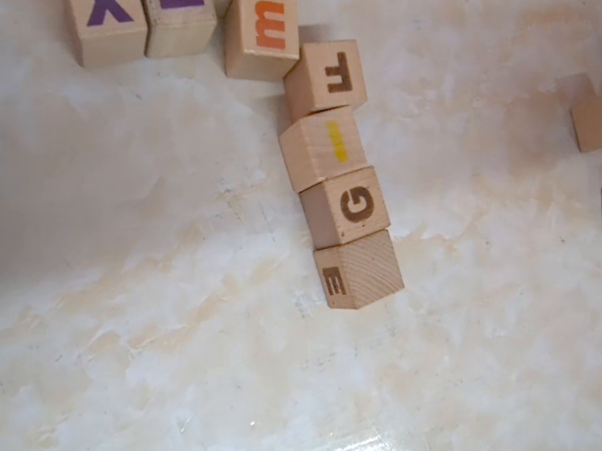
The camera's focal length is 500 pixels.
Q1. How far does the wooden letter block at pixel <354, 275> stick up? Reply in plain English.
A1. In this pose, the height of the wooden letter block at pixel <354, 275> is 0.030 metres.

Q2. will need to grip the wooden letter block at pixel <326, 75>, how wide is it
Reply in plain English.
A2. Side to side, the width of the wooden letter block at pixel <326, 75> is about 0.039 metres.

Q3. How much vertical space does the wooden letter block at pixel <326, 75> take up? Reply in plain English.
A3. In this pose, the height of the wooden letter block at pixel <326, 75> is 0.030 metres.

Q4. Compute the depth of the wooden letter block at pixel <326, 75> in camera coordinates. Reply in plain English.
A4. The wooden letter block at pixel <326, 75> lies at roughly 0.238 metres from the camera.

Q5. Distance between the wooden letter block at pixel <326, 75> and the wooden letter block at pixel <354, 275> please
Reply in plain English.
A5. The 3D distance between the wooden letter block at pixel <326, 75> and the wooden letter block at pixel <354, 275> comes to 0.091 metres.

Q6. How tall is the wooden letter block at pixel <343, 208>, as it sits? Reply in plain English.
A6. In this pose, the height of the wooden letter block at pixel <343, 208> is 0.029 metres.

